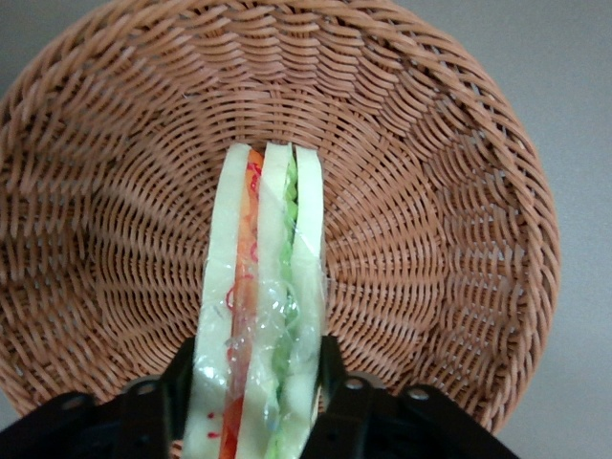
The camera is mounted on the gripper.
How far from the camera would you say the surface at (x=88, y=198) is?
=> Approximately 21.3 cm.
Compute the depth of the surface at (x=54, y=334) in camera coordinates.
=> The camera is 21.3 cm from the surface at (x=54, y=334).
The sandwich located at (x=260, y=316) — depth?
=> It's roughly 14.5 cm from the lens.
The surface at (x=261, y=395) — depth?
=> About 13.8 cm from the camera.
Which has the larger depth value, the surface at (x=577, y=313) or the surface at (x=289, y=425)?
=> The surface at (x=577, y=313), it's more distant.
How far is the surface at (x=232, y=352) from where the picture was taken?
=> The depth is 14.0 cm.
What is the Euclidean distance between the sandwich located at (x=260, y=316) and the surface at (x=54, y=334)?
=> Roughly 14.8 cm in a straight line.
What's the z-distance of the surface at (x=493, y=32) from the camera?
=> Somewhere near 21.0 cm.
